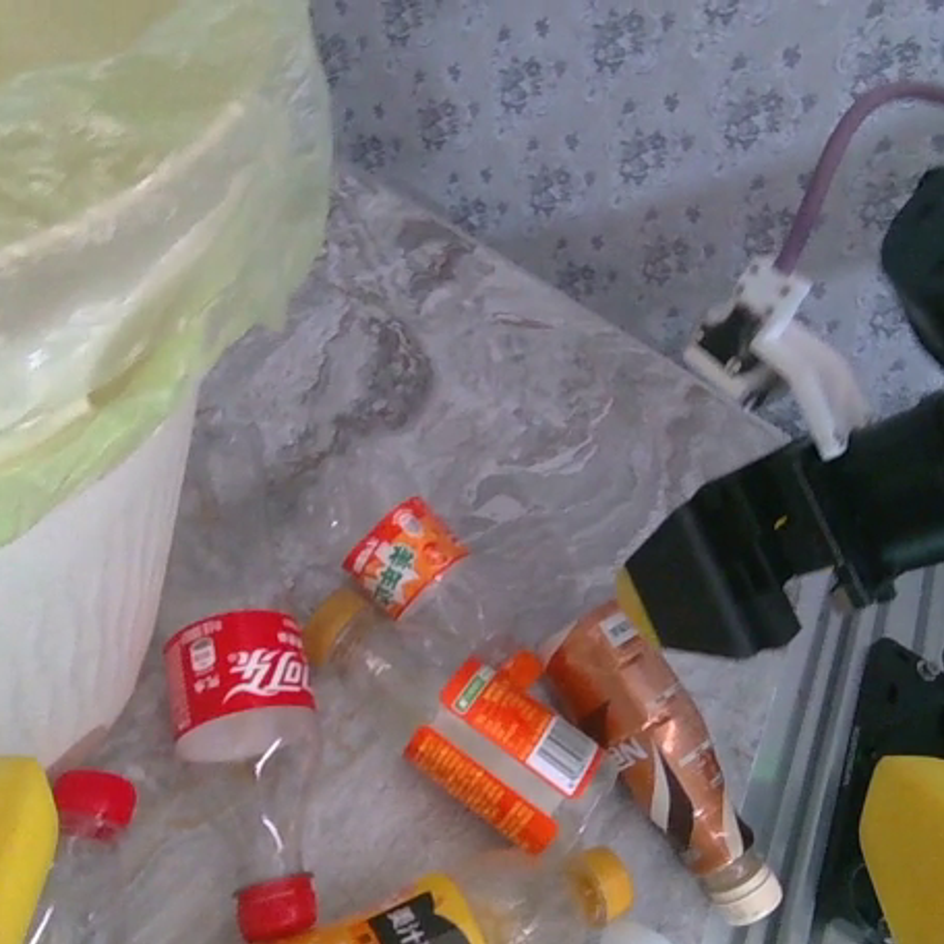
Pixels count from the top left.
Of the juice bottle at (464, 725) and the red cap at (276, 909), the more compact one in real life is the red cap.
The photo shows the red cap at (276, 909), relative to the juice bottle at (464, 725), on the left.
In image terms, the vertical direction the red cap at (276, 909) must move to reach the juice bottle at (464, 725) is up.
